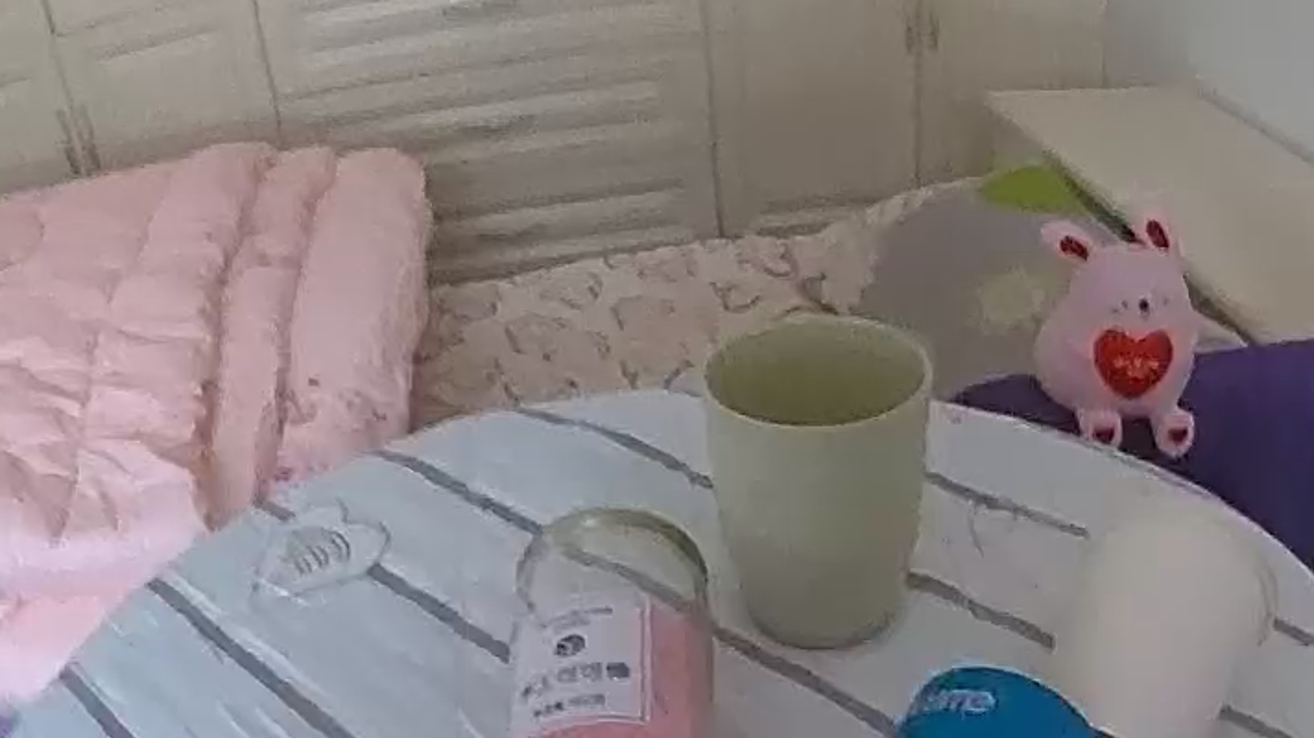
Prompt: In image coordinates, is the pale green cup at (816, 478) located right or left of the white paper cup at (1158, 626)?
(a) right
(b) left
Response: (b)

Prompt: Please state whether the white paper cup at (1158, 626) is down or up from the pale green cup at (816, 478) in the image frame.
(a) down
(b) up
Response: (a)

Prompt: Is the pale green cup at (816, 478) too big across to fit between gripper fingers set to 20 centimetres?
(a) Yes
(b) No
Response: (b)

